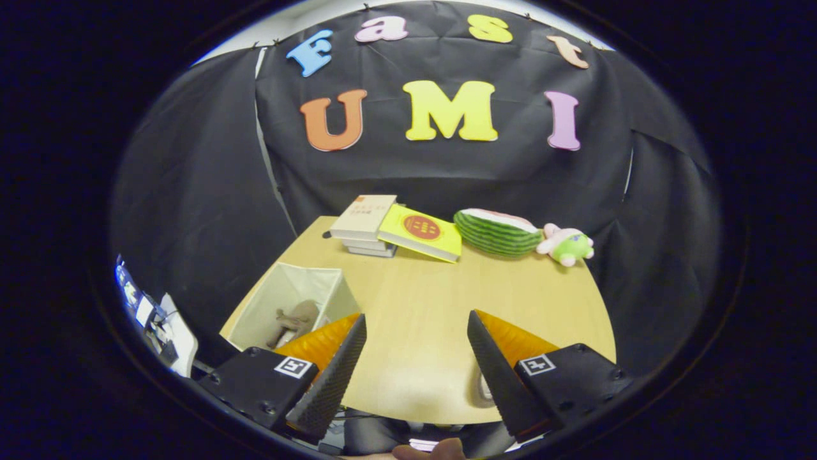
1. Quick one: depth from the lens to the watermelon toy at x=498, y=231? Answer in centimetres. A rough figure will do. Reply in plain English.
The watermelon toy at x=498, y=231 lies at roughly 60 centimetres from the camera.
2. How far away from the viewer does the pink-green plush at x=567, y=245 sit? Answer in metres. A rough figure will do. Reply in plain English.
From the lens, the pink-green plush at x=567, y=245 is about 0.55 metres away.
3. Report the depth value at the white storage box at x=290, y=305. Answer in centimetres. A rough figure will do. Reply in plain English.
The white storage box at x=290, y=305 lies at roughly 46 centimetres from the camera.
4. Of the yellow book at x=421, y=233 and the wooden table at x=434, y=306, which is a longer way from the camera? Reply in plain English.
Of the yellow book at x=421, y=233 and the wooden table at x=434, y=306, the one with the larger depth is the yellow book.
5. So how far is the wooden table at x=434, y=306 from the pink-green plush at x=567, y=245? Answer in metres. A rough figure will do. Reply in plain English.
The wooden table at x=434, y=306 and the pink-green plush at x=567, y=245 sit about 0.48 metres from each other.
